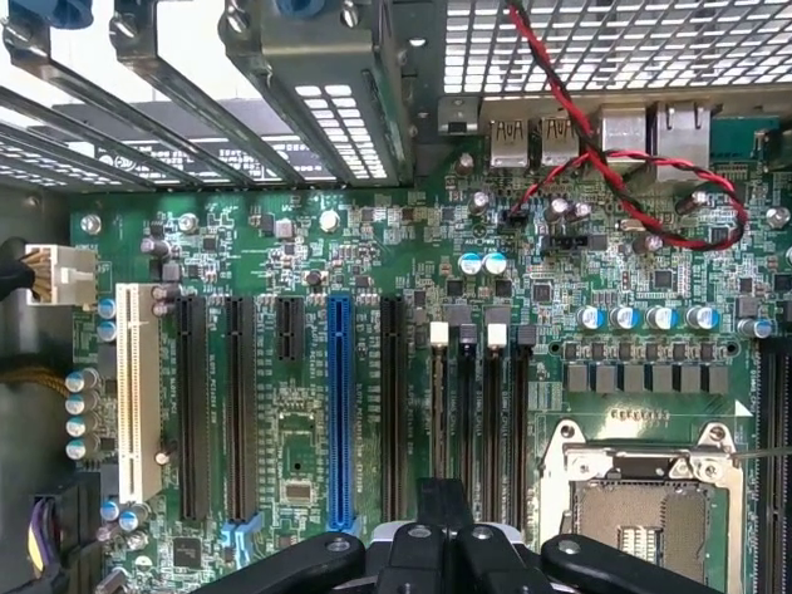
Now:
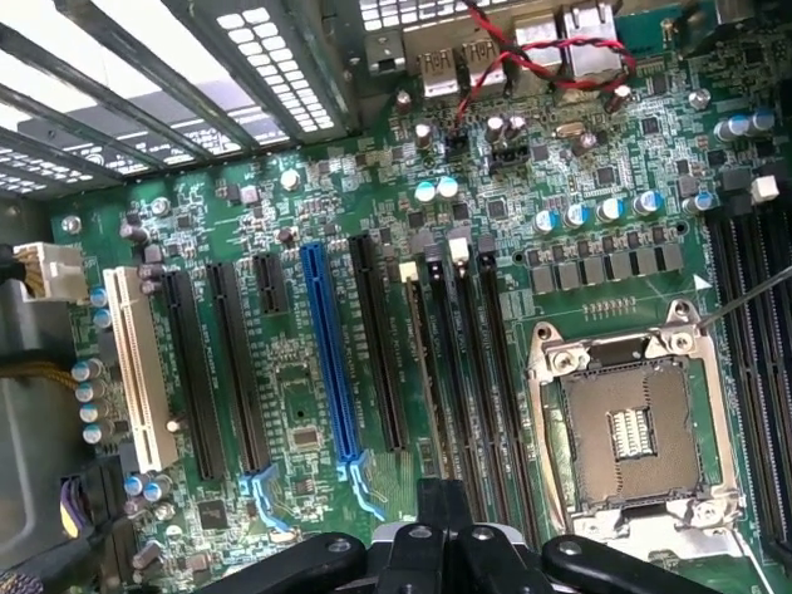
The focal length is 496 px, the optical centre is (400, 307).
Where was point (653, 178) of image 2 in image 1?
[712, 291]
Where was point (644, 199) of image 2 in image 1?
[700, 314]
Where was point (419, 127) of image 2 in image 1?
[477, 195]
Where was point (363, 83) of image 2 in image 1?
[426, 133]
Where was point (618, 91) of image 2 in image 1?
[694, 195]
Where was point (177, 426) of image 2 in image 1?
[166, 459]
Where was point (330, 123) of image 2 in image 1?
[384, 173]
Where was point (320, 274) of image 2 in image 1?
[344, 329]
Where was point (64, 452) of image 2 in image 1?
[43, 461]
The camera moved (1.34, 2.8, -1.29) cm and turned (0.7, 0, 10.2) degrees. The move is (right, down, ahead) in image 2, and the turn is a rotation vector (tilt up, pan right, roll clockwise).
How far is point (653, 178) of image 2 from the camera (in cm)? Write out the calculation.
Same point in image 1: (712, 291)
Lens distortion: small
Corrected for the turn = (712, 291) rotated by (-0.7, 0, -10.2) degrees = (704, 242)
Disparity in y = 242 - 178 = 64 px
Pixels from centre = 242 - 307 = -65 px
Depth = (focal length · move down - pixels from centre · move ahead) / disparity = (496 · 2.8 - (-65) · (-1.29)) / 64 = (1388.8 - 83.85) / 64 = 1304.95 / 64 = 20.4 cm
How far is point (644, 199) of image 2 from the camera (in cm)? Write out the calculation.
Same point in image 1: (700, 314)
Lens distortion: small
Corrected for the turn = (700, 314) rotated by (-0.7, 0, -10.2) degrees = (697, 267)
Disparity in y = 267 - 199 = 68 px
Pixels from centre = 267 - 307 = -40 px
Depth = (focal length · move down - pixels from centre · move ahead) / disparity = (496 · 2.8 - (-40) · (-1.29)) / 68 = (1388.8 - 51.6) / 68 = 1337.2 / 68 = 19.7 cm
